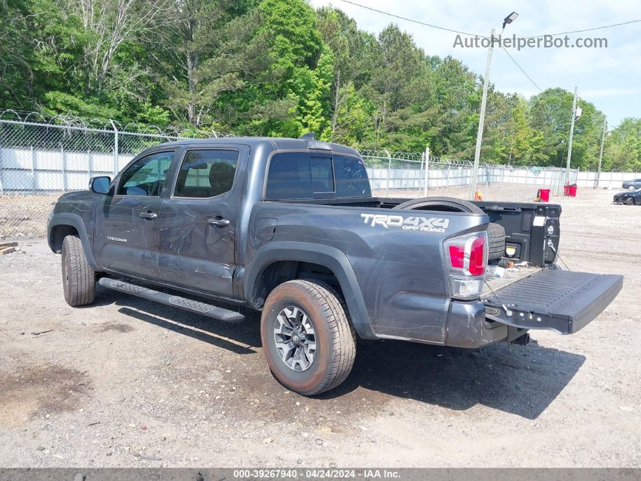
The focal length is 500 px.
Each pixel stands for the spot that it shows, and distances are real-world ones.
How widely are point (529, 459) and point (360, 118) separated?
38.9m

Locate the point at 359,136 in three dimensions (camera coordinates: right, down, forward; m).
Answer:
(3.33, -8.89, 43.09)

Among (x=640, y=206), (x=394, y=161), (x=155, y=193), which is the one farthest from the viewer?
(x=394, y=161)

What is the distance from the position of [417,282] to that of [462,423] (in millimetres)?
1140

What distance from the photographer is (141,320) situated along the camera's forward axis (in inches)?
225

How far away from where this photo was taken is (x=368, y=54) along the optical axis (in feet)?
155

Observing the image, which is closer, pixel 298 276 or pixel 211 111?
pixel 298 276

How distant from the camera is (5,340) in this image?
4930mm

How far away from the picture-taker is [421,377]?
4.40 m

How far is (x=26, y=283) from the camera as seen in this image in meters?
7.14

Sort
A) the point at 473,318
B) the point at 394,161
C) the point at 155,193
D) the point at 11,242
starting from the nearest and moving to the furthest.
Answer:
the point at 473,318 → the point at 155,193 → the point at 11,242 → the point at 394,161

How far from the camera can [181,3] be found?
2656 cm

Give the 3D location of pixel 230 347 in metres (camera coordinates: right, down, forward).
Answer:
(-0.89, 1.06, 4.98)

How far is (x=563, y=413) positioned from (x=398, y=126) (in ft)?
144

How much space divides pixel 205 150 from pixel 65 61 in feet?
74.3

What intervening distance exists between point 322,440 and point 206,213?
86.3 inches

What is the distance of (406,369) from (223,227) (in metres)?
2.07

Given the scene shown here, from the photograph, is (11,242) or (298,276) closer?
(298,276)

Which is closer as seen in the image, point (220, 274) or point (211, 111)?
point (220, 274)

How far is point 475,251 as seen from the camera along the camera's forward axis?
323 centimetres

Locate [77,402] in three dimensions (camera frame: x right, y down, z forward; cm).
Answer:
(-180, 120, 374)

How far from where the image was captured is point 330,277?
4.09m

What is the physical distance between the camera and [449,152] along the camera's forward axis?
55.4 meters
